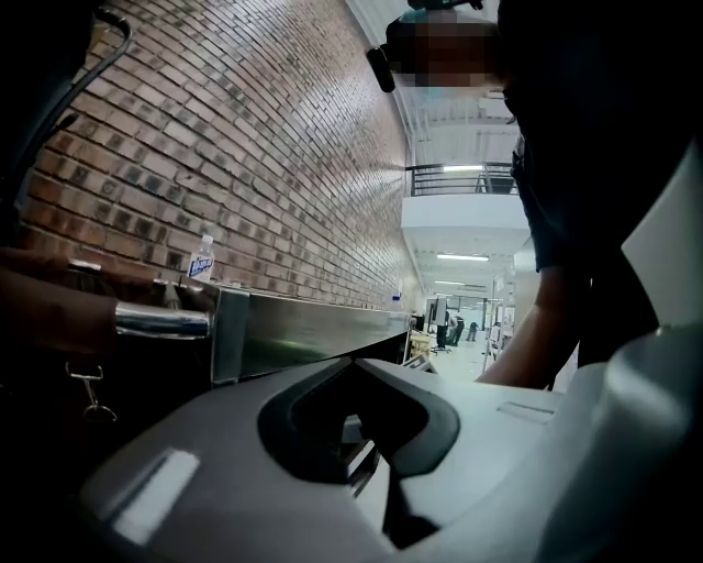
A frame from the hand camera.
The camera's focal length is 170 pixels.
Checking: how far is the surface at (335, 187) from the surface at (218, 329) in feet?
3.7 ft

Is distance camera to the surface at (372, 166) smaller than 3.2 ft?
nope

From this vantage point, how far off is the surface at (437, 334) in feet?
13.8 ft

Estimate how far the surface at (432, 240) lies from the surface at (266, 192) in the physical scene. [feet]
10.7 ft

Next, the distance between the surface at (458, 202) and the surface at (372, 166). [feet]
5.7 ft

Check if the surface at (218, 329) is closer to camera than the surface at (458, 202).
yep

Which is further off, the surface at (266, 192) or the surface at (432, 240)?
the surface at (432, 240)

